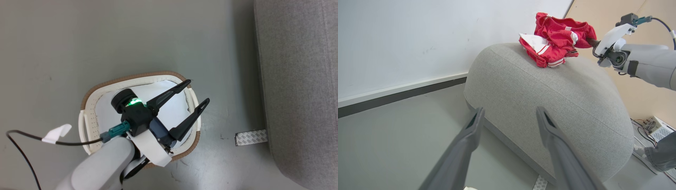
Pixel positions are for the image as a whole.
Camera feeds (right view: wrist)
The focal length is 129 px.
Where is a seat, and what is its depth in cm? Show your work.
Pixel: (548, 100)
Opposite edges: (485, 48), (623, 166)
Span in pixels = sqrt((623 - 485)**2 + (166 - 48)**2) = 182 px
True span ~ 52.2 cm
Depth = focal length * true span / span in pixels = 129 * 52.2 / 182 = 37.0 cm
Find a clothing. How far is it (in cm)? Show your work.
Pixel: (554, 42)
Opposite edges: (541, 12), (571, 57)
Span in pixels = sqrt((571 - 541)**2 + (57 - 12)**2) = 54 px
True span ~ 18.6 cm
Depth = focal length * true span / span in pixels = 129 * 18.6 / 54 = 44.4 cm
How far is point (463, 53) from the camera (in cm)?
65.4
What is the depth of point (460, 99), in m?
0.664
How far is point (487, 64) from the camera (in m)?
0.415
